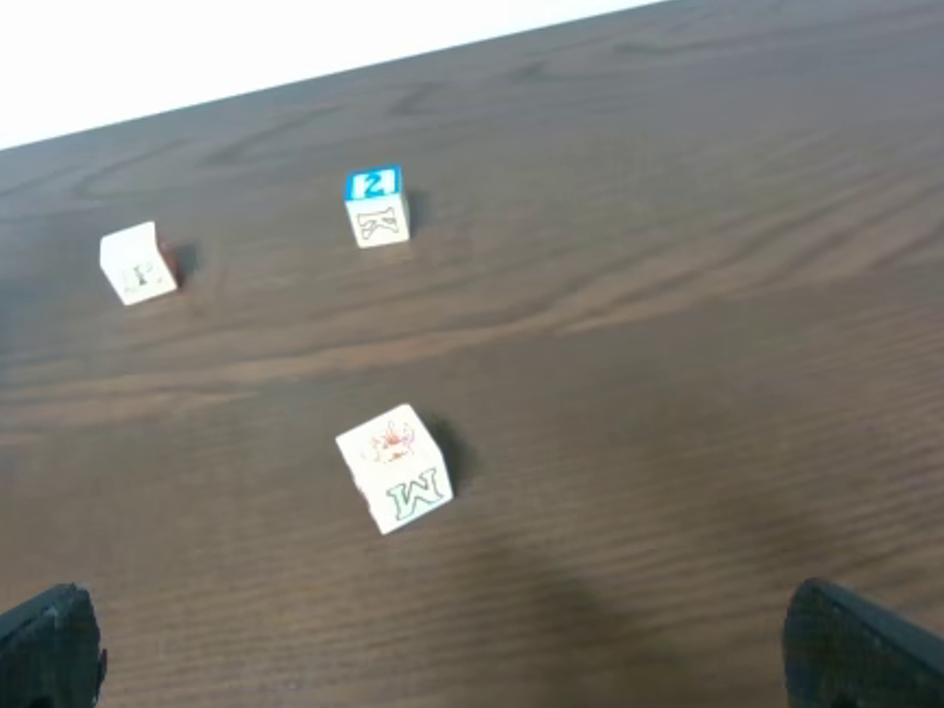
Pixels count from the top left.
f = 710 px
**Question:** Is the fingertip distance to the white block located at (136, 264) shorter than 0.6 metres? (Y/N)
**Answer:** Y

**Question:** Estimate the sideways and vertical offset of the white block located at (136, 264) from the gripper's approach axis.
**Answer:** left 0.160 metres; down 0.029 metres

